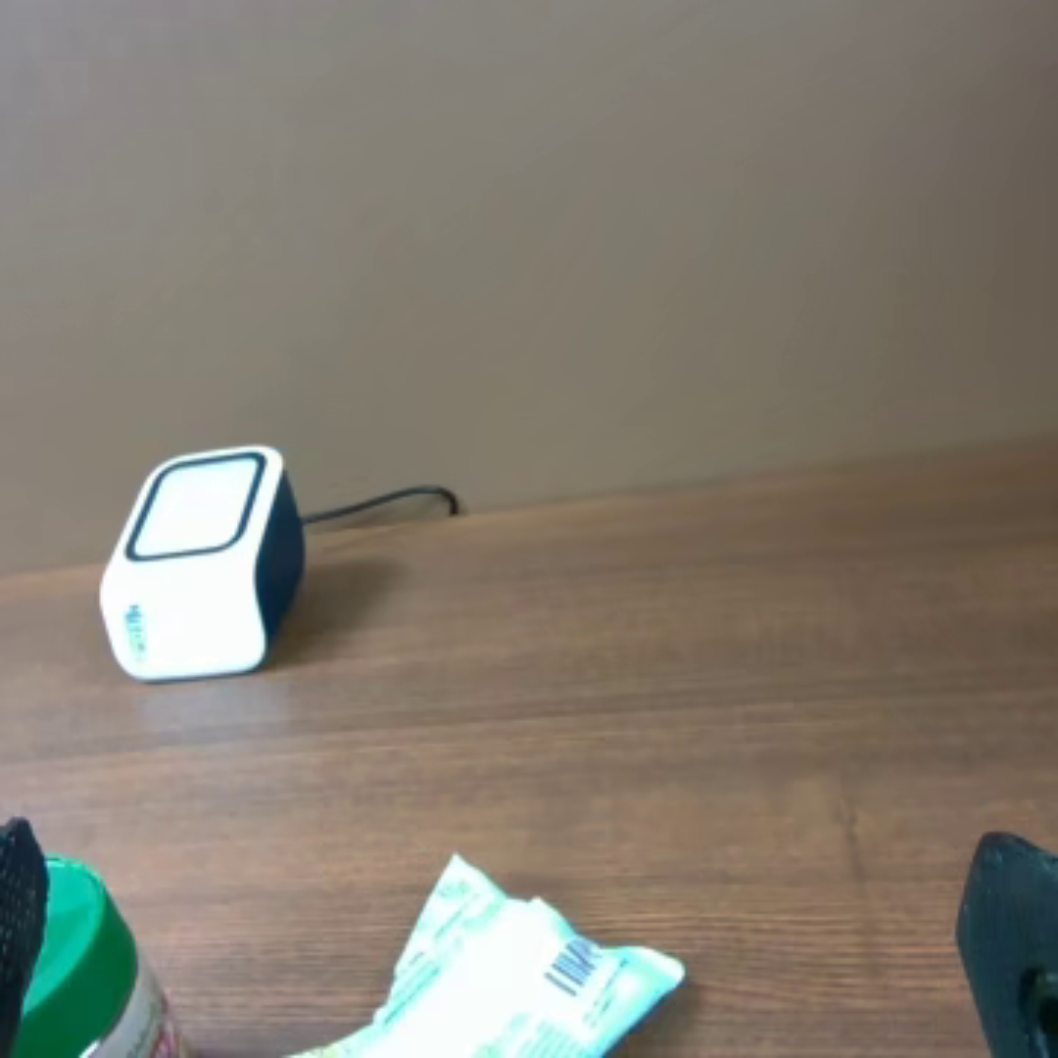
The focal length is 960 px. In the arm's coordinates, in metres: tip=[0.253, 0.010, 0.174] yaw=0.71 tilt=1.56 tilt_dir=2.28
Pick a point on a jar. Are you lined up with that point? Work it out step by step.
Jar: at (95, 1015)
Going straight down, the gripper lands: below the image
Gap right in the image ~ -0.122 m
Gap up in the image ~ 0.087 m
Image right, in the arm's axes = (cos(yaw), sin(yaw)) = (cos(0.71), sin(0.71)) = (0.758, 0.652)
Image up, in the arm's axes = (-sin(yaw), cos(yaw)) = (-0.652, 0.758)
Move = gap right * image right + gap up * image up = -0.122 * (0.758, 0.652) + 0.087 * (-0.652, 0.758) = (-0.149, -0.014) m
New position = tip + move = (0.253, 0.010) + (-0.149, -0.014) = (0.104, -0.004) m
Distance to move = sqrt((-0.149)**2 + (-0.014)**2) = 0.150 m
Lined up (within 0.02 m)? 0.150 >= 0.02, so no
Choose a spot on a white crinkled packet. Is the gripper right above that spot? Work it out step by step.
White crinkled packet: at (515, 988)
Going straight down, the gripper lands: below the image
Gap right in the image ~ -0.026 m
Gap up in the image ~ 0.114 m
Image right, in the arm's axes = (cos(yaw), sin(yaw)) = (cos(0.71), sin(0.71)) = (0.758, 0.652)
Image up, in the arm's axes = (-sin(yaw), cos(yaw)) = (-0.652, 0.758)
Move = gap right * image right + gap up * image up = -0.026 * (0.758, 0.652) + 0.114 * (-0.652, 0.758) = (-0.094, 0.069) m
New position = tip + move = (0.253, 0.010) + (-0.094, 0.069) = (0.159, 0.079) m
Distance to move = sqrt((-0.094)**2 + 0.069**2) = 0.117 m
Lined up (within 0.02 m)? 0.117 >= 0.02, so no
